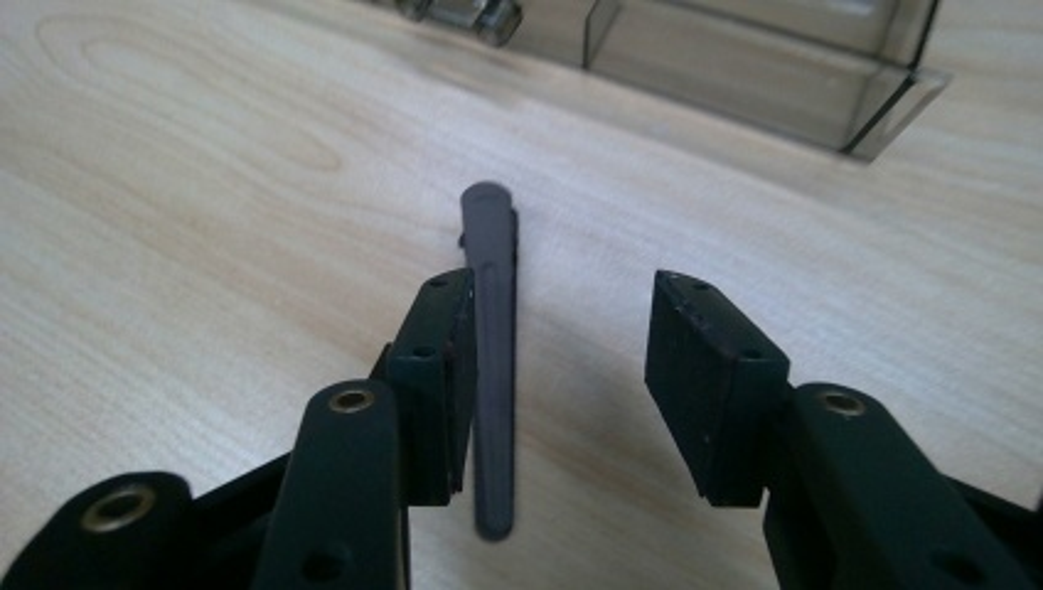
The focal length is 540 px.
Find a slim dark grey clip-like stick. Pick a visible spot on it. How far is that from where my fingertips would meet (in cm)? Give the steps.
Where the fingertips would meet: pixel (562, 335), depth ≈ 11.2 cm
Slim dark grey clip-like stick: pixel (490, 342), depth ≈ 12.3 cm
Ahead = object depth - fingertip depth = 12.3 - 11.2 = 1.1 cm
Right of the fingertips ≈ -1.6 cm
Down from the fingertips ≈ 0.2 cm
Distance = √(ahead² + right² + down²) = √(1.1² + (-1.6)² + 0.2²) = 2.0 cm
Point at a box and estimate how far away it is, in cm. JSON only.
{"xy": [739, 62], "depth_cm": 12.2}
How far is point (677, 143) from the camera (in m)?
0.140
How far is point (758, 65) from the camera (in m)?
0.120
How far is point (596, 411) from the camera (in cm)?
11.8
